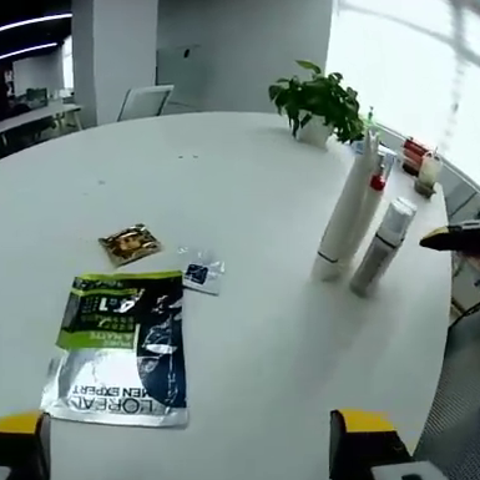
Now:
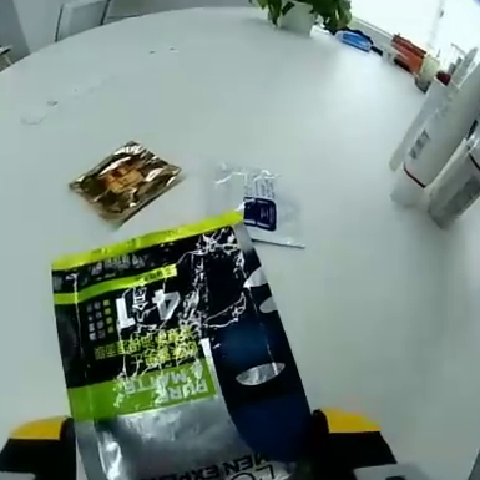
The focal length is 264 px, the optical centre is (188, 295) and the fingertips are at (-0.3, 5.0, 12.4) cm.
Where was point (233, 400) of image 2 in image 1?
[141, 356]
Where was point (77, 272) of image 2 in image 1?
[88, 282]
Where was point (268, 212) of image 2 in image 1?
[202, 273]
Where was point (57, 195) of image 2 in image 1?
[89, 244]
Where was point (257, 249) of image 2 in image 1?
[184, 291]
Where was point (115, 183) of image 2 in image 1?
[124, 245]
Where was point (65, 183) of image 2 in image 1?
[96, 238]
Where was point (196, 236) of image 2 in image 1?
[153, 279]
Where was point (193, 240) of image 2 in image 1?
[151, 280]
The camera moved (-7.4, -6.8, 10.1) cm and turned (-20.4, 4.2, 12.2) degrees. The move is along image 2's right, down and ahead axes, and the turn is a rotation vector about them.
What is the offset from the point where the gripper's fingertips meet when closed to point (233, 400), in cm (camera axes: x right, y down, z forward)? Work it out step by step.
Match in image 1: (141, 356)
Lens distortion: small
Without the rotation = (141, 356) rotated by (20.4, -4.2, -12.2) degrees = (126, 272)
Shift in y = 272 − 400 = -128 px
Pixels from centre = 272 − 295 = -23 px
Depth = (focal length × move down − pixels from centre × move ahead) / shift = (264 × (-6.8) − (-23) × 10.1) / (-128) = (-1795.2 − (-232.3)) / (-128) = -1562.9 / (-128) = 12.2 cm
Right of the camera ≈ 2.3 cm
Down from the camera ≈ 5.2 cm
Offset = (right, down, depth) − fingertips = (2.3, 5.2, 12.2) − (-0.3, 5.0, 12.4) = (2.6, 0.2, -0.2) cm
Would closing now pinch that exact spot? maybe
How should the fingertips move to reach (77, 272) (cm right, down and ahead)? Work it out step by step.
Match in image 1: (88, 282)
Lens distortion: small
Without the rotation = (88, 282) rotated by (20.4, -4.2, -12.2) degrees = (46, 208)
Shift in y = 208 − 272 = -64 px
Pixels from centre = 208 − 295 = -87 px
Depth = (focal length × move down − pixels from centre × move ahead) / shift = (264 × (-6.8) − (-87) × 10.1) / (-64) = (-1795.2 − (-878.7)) / (-64) = -916.5 / (-64) = 14.3 cm
Right of the camera ≈ -6.5 cm
Down from the camera ≈ -1.3 cm
Offset = (right, down, depth) − fingertips = (-6.5, -1.3, 14.3) − (-0.3, 5.0, 12.4) = (-6.2, -6.3, 1.9) cm
Would closing now pinch that exact spot? no
